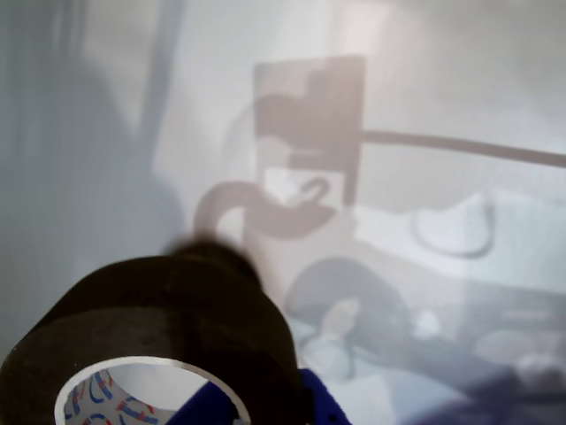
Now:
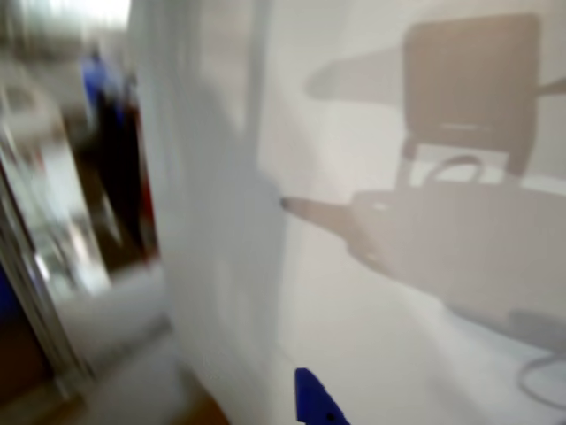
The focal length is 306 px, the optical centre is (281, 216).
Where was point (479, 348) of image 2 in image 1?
[354, 383]
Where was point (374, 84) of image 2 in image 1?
[289, 128]
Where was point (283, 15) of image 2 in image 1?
[199, 27]
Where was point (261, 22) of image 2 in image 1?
[171, 25]
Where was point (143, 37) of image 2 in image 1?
out of view
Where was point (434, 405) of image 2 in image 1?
out of view
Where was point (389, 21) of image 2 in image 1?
[312, 72]
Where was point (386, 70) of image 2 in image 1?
[302, 117]
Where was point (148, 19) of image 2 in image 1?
out of view
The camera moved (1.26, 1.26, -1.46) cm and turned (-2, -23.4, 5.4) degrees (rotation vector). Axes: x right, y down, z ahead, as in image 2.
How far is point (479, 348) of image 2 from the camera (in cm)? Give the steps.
In image 1: (354, 383)
Lens distortion: small
Without the rotation = (354, 383) rotated by (2, 23.4, -5.4) degrees = (527, 389)
Disparity in x = 527 - 479 = 48 px
Pixels from centre = 527 - 281 = 246 px
Depth = (focal length * move right - pixels from centre * move ahead) / disparity = (306 * 1.26 - 246 * (-1.46)) / 48 = (385.56 - (-359.16)) / 48 = 744.72 / 48 = 15.5 cm
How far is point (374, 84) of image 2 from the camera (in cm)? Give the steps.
In image 1: (289, 128)
Lens distortion: small
Without the rotation = (289, 128) rotated by (2, 23.4, -5.4) degrees = (413, 100)
Disparity in x = 413 - 374 = 39 px
Pixels from centre = 413 - 281 = 132 px
Depth = (focal length * move right - pixels from centre * move ahead) / disparity = (306 * 1.26 - 132 * (-1.46)) / 39 = (385.56 - (-192.72)) / 39 = 578.28 / 39 = 14.8 cm
